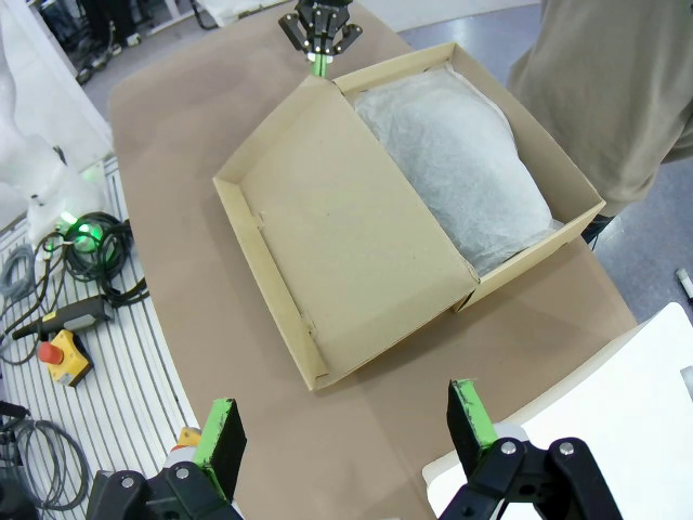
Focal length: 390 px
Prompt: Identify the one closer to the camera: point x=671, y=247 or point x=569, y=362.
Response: Going with point x=569, y=362.

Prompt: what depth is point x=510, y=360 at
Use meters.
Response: Its depth is about 0.421 meters.

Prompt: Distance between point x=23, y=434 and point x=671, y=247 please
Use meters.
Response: Around 2.073 meters.

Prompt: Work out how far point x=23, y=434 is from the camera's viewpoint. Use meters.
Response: The camera is 0.548 meters from point x=23, y=434.

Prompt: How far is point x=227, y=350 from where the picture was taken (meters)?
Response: Roughly 0.509 meters from the viewpoint.

